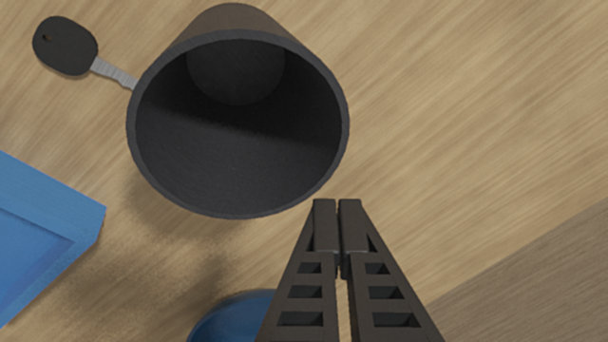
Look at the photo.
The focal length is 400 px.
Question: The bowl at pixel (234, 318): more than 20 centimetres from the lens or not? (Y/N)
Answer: Y.

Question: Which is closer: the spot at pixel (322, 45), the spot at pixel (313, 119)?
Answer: The spot at pixel (313, 119).

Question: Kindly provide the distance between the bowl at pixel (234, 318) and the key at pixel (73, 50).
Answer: ~23.7 centimetres.

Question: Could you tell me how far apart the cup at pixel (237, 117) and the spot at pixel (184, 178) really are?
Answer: ~5.7 centimetres.

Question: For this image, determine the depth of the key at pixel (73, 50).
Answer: ~18.6 centimetres.

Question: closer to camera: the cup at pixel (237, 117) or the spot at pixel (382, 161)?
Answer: The cup at pixel (237, 117).

